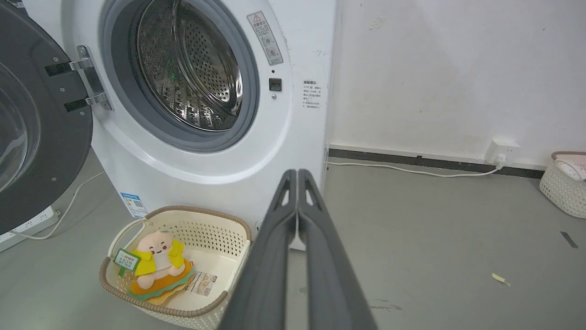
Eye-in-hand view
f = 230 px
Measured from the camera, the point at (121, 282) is 49 cm away.
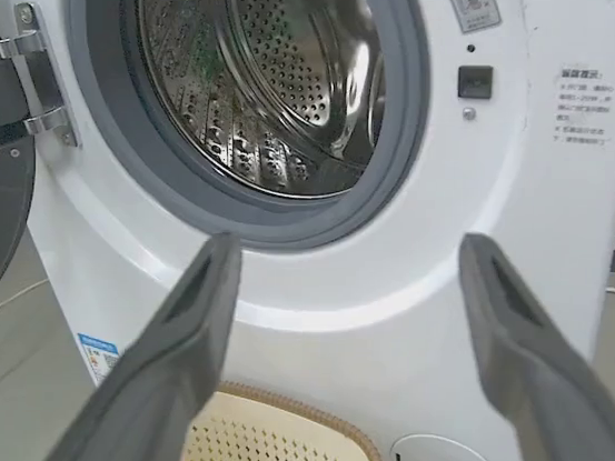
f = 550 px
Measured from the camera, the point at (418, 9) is 35 cm away.
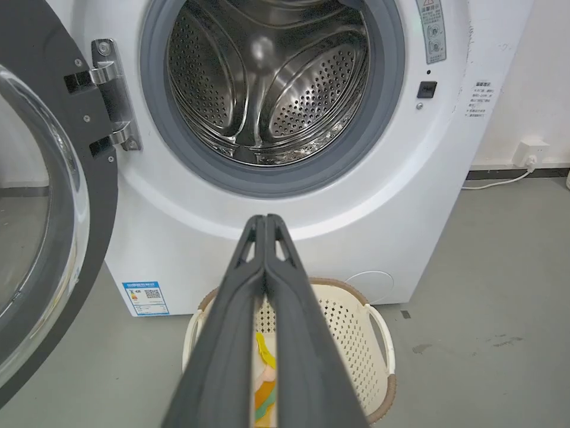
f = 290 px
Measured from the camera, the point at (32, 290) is 28 cm away.
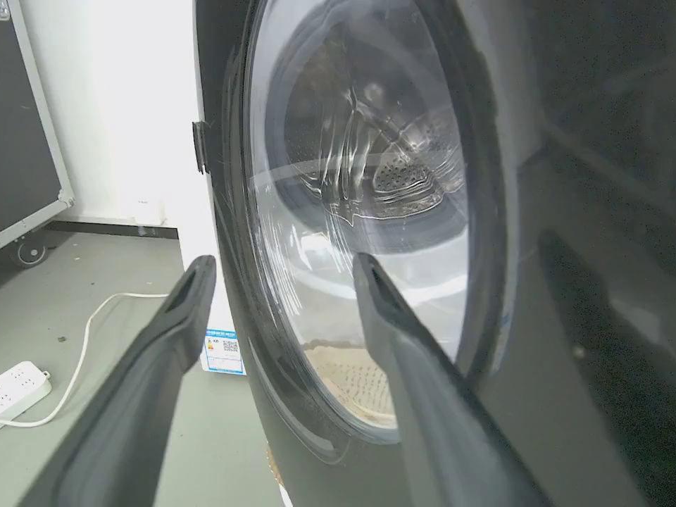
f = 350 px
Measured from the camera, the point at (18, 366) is 62 cm away.
